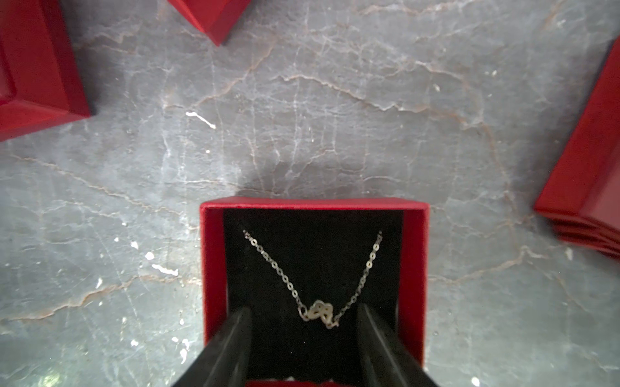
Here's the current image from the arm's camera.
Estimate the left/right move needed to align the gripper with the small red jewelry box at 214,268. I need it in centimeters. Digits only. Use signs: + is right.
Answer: -4.1
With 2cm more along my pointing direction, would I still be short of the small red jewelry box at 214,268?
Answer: No.
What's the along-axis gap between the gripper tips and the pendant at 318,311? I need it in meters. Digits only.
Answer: 0.010
